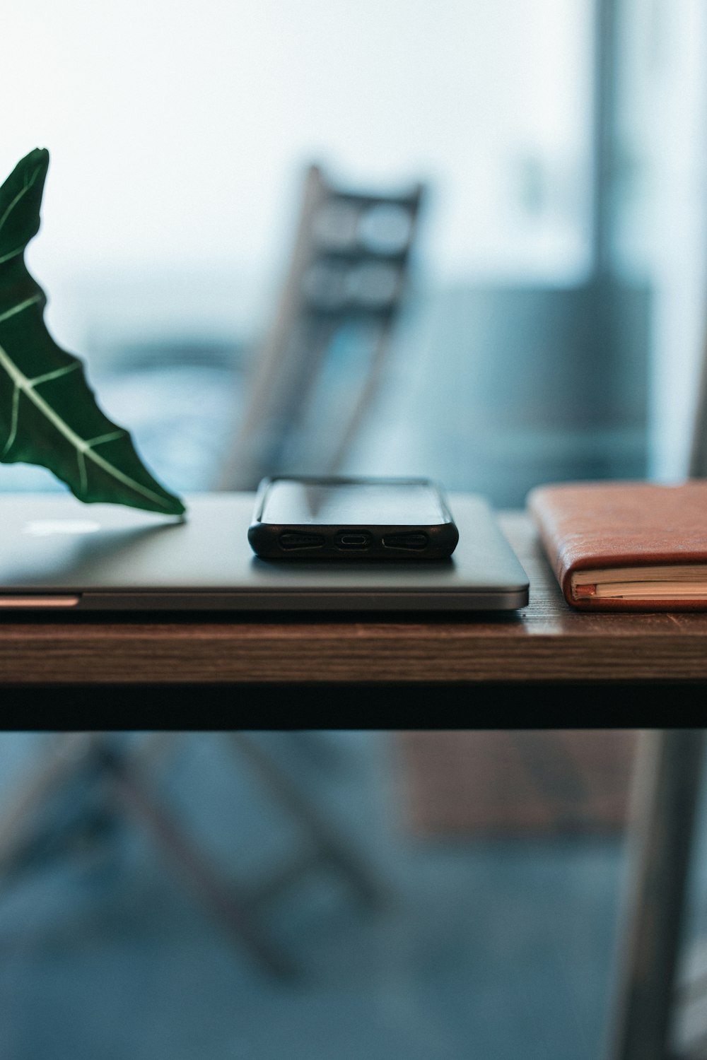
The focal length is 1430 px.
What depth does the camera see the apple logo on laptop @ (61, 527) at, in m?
0.64m
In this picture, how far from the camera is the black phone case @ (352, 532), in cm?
58cm
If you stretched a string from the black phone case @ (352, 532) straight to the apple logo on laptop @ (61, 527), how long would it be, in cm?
15cm
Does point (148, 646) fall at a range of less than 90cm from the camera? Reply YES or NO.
YES
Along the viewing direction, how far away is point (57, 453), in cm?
61cm
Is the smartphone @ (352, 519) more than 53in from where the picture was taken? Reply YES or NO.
NO
